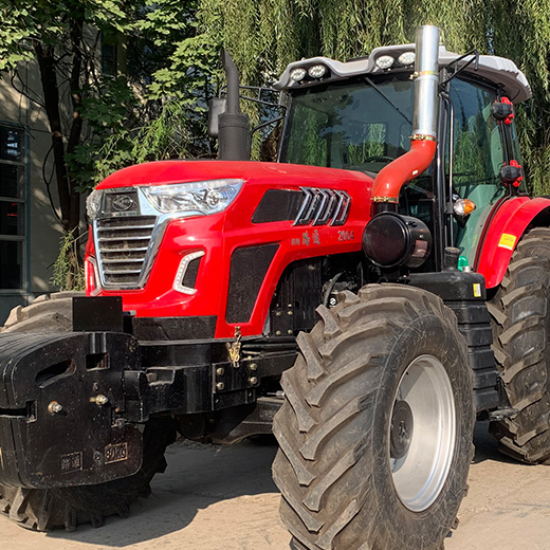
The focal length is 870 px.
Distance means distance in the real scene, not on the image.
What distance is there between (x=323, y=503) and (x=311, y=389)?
0.45 meters

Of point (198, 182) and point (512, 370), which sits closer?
point (198, 182)

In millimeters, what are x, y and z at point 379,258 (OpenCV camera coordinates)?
(531, -83, 4423)

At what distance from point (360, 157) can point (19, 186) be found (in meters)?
11.7

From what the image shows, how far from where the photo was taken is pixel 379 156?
206 inches

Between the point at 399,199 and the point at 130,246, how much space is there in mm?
1576

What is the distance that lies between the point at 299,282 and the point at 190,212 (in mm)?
762

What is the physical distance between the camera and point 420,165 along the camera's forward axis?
4.55 meters

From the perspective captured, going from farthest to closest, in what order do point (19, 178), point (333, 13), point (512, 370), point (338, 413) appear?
1. point (19, 178)
2. point (333, 13)
3. point (512, 370)
4. point (338, 413)

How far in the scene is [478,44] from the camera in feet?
31.0

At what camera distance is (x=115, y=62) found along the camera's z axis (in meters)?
11.1

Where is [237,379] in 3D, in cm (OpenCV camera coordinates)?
(-17, 47, 397)

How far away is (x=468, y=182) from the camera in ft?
17.9

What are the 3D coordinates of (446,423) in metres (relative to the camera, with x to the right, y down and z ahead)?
(0.84, 0.73, 4.23)

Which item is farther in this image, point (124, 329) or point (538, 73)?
point (538, 73)

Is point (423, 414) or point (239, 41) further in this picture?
point (239, 41)

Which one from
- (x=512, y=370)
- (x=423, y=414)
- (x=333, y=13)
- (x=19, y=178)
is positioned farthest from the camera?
(x=19, y=178)

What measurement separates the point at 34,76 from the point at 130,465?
13109 millimetres

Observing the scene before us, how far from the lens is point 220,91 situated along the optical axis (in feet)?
31.1

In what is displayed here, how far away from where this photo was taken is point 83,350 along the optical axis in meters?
3.57

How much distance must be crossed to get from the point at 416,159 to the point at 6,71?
6.03 metres

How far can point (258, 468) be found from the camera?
237 inches

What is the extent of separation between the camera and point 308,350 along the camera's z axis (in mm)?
3667
